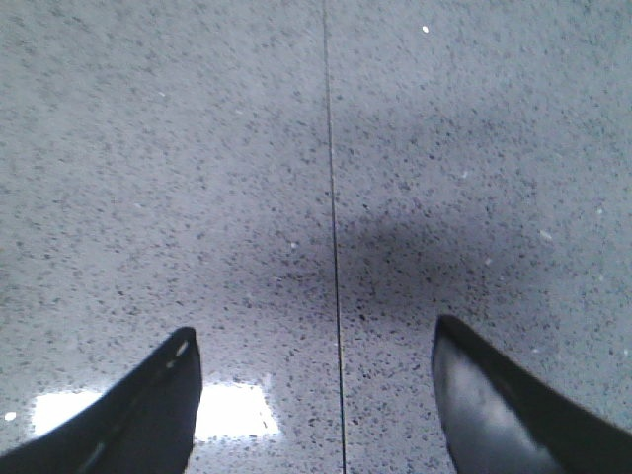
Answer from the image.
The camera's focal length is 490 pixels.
> Estimate how far from the lens the point at (x=618, y=349) is. Use centimeters.
28 centimeters
> Range to the point at (x=169, y=86), in centimeters?
28 centimeters
> How far away does the point at (x=339, y=101) sit from the point where this was shot, in centimeters?
29 centimeters
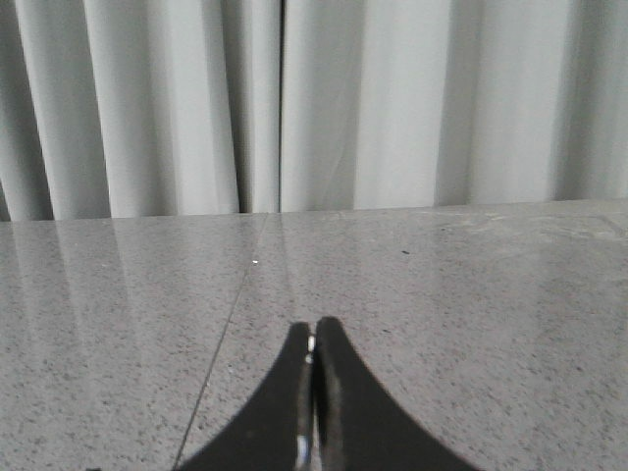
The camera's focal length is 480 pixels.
> Estimate how far from the lens the point at (x=595, y=374) is. Use centimeters.
30 centimeters
> Range to the point at (x=467, y=73), in centimeters?
67 centimeters
> How far away does the point at (x=65, y=95) sit from the point where this was shot, in centimeters?
69 centimeters
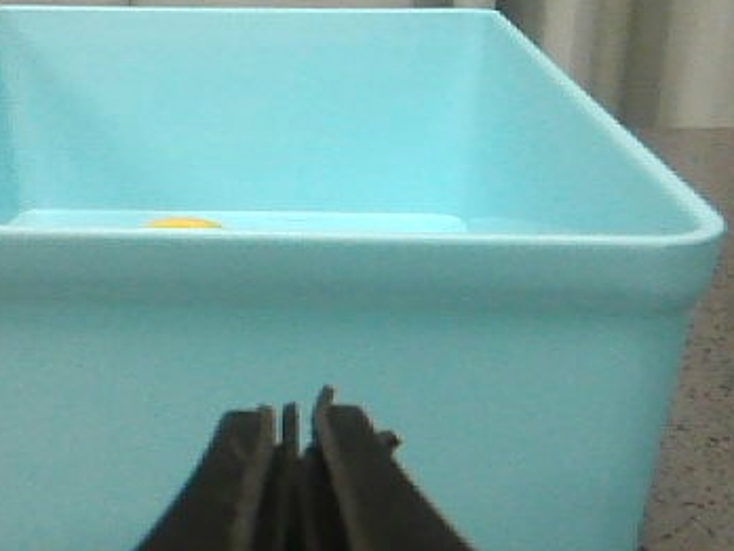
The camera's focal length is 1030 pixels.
> Estimate how far from the lens the point at (x=262, y=96) is. Use centimeters.
49 centimeters
> Range to the point at (x=216, y=448), in centimeters?
11 centimeters
> How far away does the point at (x=625, y=383) sit from the point where this was shot, in centimeters?
20 centimeters
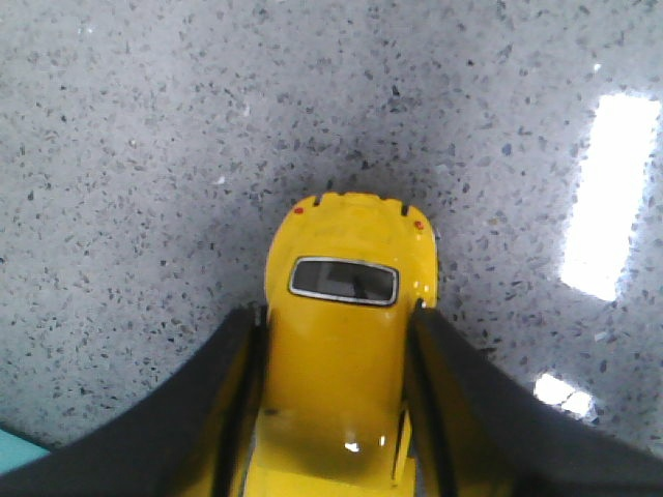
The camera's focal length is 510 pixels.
> Estimate how far from the lens the point at (x=109, y=166) is. Use centimeters.
18 centimeters
> Range to the point at (x=76, y=202), in centimeters?
19 centimeters
> How far away does the point at (x=438, y=184) sit from the point where this was shot, in centimeters?
15 centimeters
